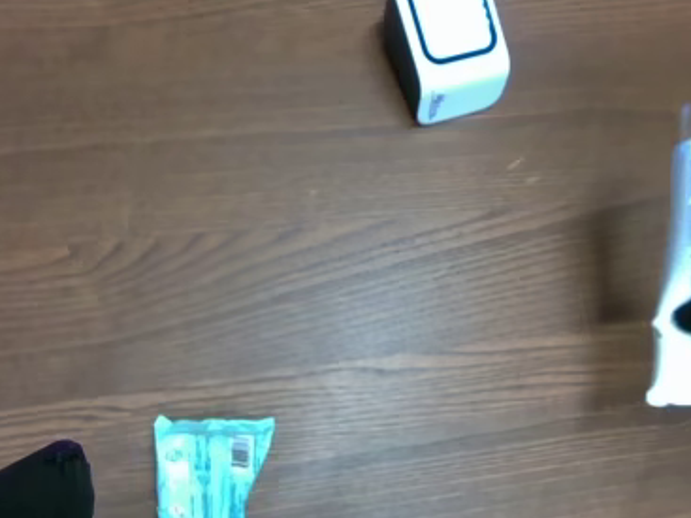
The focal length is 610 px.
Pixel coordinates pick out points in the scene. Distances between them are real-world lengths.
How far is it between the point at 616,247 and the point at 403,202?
0.206m

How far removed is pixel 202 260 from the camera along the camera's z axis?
1.699ft

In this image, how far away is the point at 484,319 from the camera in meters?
0.522

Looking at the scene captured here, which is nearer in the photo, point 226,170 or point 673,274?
point 673,274

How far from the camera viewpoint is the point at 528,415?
0.500 metres

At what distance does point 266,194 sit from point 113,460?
0.240 metres

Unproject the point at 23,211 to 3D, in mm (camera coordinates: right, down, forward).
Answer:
(-259, -38, 519)

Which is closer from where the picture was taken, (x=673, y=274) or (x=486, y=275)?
(x=673, y=274)

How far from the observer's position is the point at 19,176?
0.527 metres

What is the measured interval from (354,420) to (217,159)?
254mm

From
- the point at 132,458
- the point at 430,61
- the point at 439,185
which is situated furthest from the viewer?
the point at 439,185

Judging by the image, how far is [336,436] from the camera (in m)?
0.483

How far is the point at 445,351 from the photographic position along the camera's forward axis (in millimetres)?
511

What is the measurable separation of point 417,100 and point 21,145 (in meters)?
0.338

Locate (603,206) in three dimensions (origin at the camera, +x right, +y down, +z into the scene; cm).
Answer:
(24.8, -5.1, 56.7)

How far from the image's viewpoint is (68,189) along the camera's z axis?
52.7 cm

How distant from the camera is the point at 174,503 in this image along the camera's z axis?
0.440 m

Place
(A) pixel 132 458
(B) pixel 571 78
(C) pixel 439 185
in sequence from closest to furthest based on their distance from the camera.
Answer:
1. (A) pixel 132 458
2. (C) pixel 439 185
3. (B) pixel 571 78

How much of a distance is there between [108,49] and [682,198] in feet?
1.637

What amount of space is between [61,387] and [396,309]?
265 millimetres

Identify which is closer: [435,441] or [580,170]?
[435,441]

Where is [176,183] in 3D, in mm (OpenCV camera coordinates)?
(-143, -64, 537)

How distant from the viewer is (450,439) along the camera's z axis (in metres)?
0.489
